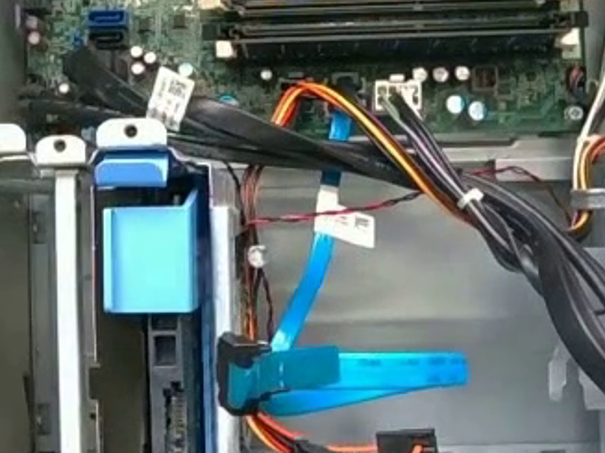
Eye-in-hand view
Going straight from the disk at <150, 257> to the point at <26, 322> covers 17.3 centimetres.
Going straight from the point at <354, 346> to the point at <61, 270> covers 18.3 centimetres.
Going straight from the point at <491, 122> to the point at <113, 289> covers 20.1 centimetres.
